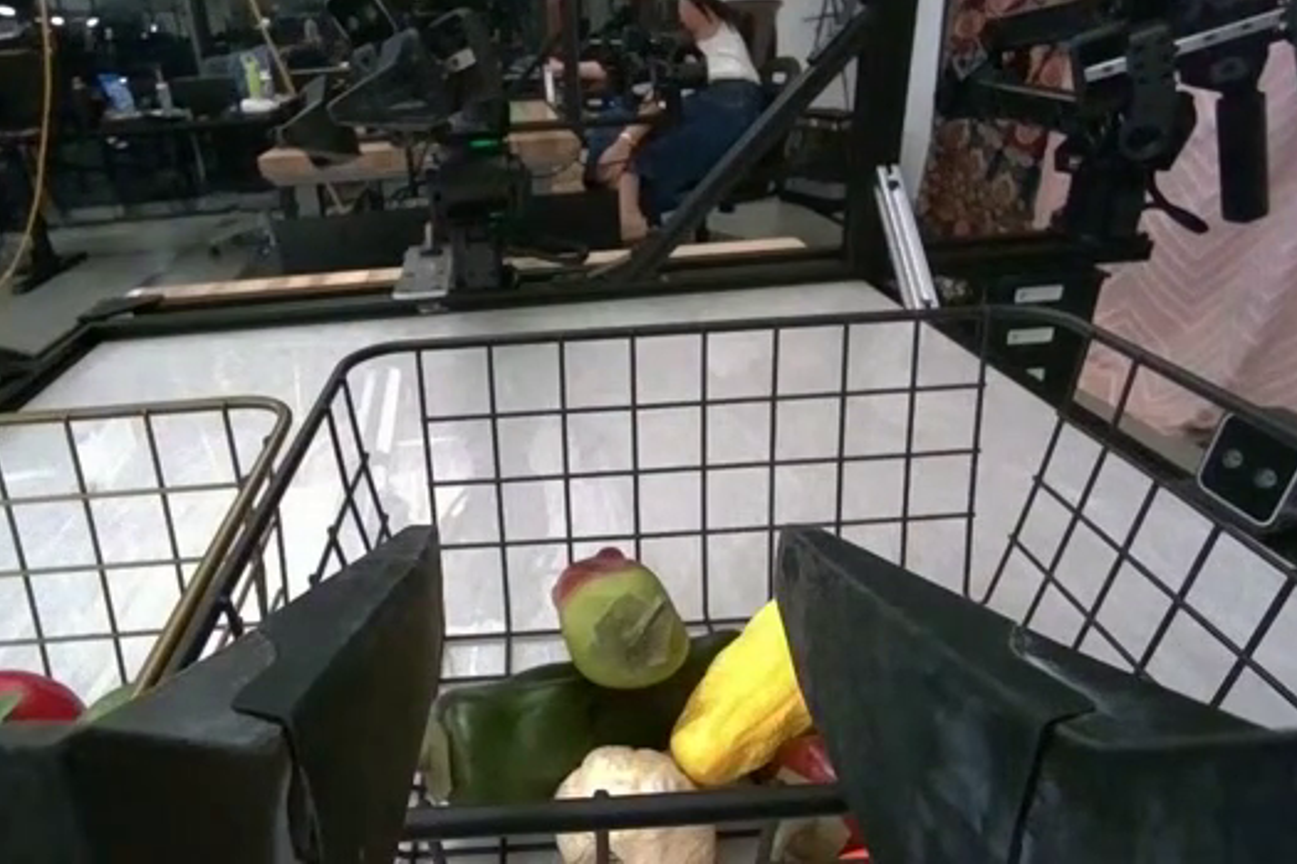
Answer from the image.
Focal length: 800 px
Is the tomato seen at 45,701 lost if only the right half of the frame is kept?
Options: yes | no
yes
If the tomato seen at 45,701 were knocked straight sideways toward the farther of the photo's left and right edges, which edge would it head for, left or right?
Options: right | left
right
